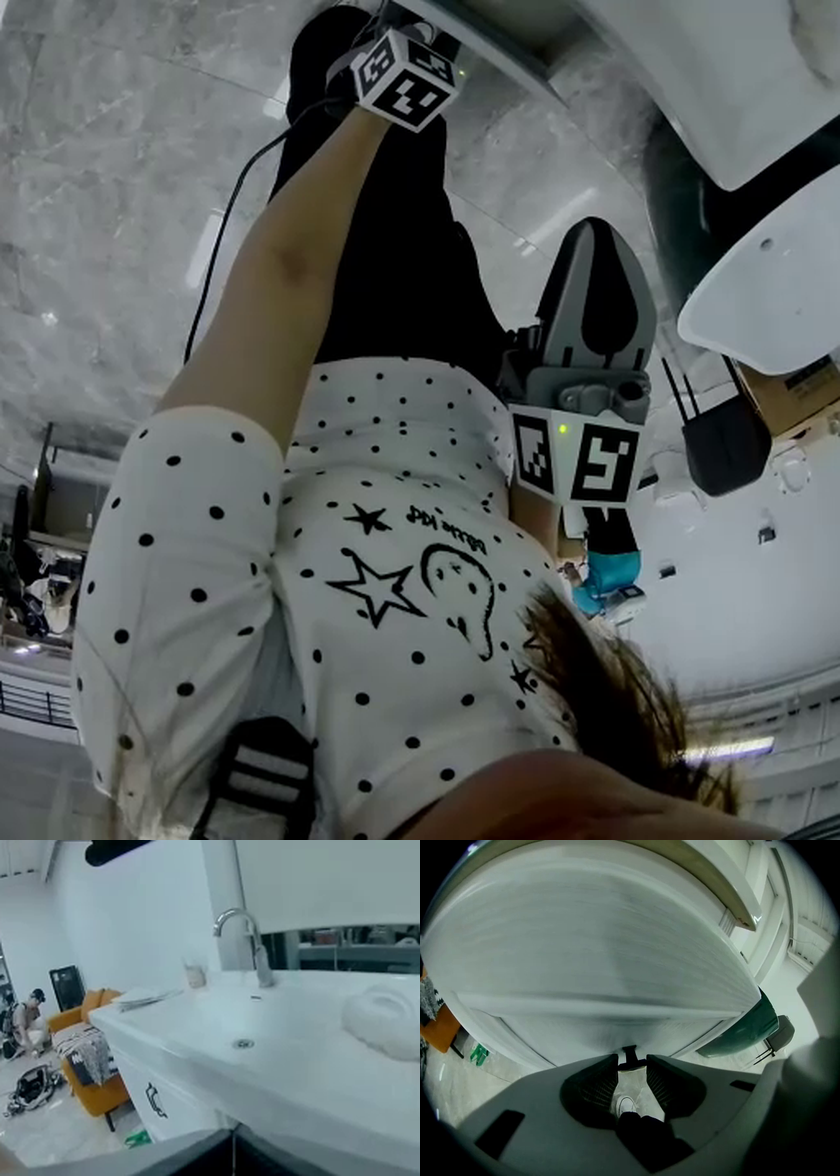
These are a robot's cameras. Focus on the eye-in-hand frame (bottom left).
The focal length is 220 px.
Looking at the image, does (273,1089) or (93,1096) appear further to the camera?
(93,1096)

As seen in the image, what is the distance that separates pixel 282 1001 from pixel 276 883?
52.0 cm

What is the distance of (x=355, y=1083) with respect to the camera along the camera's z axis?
234mm

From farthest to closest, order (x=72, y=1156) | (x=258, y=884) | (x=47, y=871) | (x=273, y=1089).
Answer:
(x=47, y=871) → (x=72, y=1156) → (x=258, y=884) → (x=273, y=1089)

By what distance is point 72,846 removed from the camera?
1.754 meters

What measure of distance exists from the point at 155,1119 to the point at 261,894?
38.70 inches

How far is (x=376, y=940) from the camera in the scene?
3.277 ft

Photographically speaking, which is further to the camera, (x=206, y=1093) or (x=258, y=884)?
(x=258, y=884)

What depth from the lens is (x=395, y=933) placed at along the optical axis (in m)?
0.896

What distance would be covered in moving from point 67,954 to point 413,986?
3.860 m

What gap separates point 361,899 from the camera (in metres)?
0.574

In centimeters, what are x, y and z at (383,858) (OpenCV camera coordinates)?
(51.2, -46.2, 47.3)

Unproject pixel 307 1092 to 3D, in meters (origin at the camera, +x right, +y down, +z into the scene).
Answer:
(0.109, 0.097, 0.227)

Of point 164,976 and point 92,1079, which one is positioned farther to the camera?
point 164,976

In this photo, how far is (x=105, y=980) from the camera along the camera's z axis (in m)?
2.080

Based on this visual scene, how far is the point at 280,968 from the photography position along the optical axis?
1153mm

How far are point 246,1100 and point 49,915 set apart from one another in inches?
151.88

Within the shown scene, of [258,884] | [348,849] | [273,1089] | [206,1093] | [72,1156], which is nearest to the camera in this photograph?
[273,1089]

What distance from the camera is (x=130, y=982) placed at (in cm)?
163.8

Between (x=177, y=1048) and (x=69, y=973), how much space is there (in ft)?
10.047

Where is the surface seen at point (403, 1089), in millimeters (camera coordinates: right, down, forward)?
(223, 97, 192)

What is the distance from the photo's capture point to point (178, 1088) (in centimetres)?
50.8

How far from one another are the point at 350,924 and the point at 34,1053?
11.059 ft
